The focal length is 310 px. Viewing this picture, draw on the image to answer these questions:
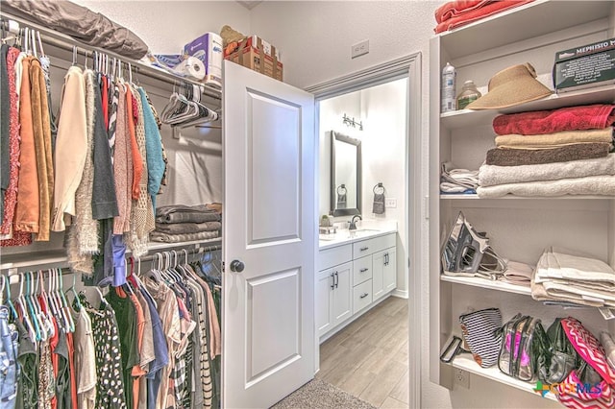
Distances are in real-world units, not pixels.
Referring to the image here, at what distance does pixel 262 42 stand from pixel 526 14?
4.80 ft

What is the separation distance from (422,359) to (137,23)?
2572 millimetres

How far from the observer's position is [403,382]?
2242 mm

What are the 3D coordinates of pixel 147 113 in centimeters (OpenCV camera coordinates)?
(-75, -43, 144)

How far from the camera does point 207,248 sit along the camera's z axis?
1.95m

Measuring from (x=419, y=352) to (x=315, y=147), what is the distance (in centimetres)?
148

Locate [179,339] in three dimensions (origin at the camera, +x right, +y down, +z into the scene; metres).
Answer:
(-0.64, 0.67, 1.53)

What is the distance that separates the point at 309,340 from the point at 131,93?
6.18 feet

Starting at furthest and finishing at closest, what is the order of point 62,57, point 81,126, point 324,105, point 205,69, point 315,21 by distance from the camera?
point 324,105 > point 315,21 > point 205,69 > point 62,57 > point 81,126

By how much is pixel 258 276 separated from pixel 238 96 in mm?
1045

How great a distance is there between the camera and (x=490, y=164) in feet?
3.95

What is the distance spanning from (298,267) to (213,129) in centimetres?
115

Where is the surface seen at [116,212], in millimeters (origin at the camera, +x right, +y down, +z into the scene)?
(-781, 33, 1258)

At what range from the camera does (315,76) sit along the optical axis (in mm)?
2197

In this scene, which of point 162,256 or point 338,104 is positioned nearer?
point 162,256

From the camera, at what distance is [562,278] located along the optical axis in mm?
1044

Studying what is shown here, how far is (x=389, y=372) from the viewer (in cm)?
238

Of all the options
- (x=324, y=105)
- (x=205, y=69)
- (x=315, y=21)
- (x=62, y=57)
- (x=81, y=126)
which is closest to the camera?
(x=81, y=126)

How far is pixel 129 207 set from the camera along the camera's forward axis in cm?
134

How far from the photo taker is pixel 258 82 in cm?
182

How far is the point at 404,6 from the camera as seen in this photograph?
176 cm

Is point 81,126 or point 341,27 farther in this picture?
point 341,27

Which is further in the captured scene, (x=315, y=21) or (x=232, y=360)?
(x=315, y=21)
